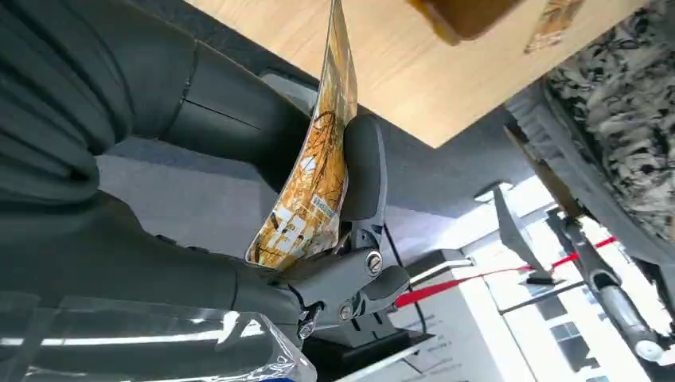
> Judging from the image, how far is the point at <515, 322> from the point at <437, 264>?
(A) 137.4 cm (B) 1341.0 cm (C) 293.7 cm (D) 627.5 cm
(A) 137.4 cm
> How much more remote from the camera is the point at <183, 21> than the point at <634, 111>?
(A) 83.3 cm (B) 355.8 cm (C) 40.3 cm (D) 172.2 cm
(C) 40.3 cm
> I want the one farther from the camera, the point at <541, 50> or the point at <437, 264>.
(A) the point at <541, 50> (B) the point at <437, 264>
(B) the point at <437, 264>
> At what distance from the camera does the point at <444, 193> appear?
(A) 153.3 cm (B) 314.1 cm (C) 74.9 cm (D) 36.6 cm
(B) 314.1 cm
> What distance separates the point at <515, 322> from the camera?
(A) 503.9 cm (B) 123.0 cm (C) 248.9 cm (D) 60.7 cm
(A) 503.9 cm
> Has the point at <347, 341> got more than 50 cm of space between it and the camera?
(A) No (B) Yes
(B) Yes
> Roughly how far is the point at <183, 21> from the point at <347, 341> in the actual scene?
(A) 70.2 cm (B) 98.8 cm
(B) 98.8 cm
